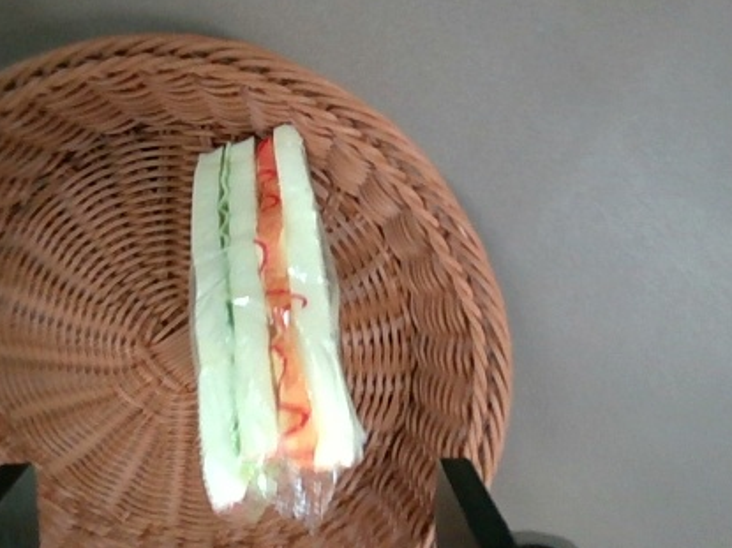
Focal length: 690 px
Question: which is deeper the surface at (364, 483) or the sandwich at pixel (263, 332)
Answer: The surface at (364, 483).

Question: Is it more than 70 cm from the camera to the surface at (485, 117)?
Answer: No.

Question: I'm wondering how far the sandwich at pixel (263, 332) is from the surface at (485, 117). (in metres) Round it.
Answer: About 0.16 m.

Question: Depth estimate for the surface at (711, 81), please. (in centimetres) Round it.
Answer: About 32 cm.

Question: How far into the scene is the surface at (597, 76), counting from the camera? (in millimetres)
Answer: About 317 mm.

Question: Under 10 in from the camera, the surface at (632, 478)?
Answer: No.

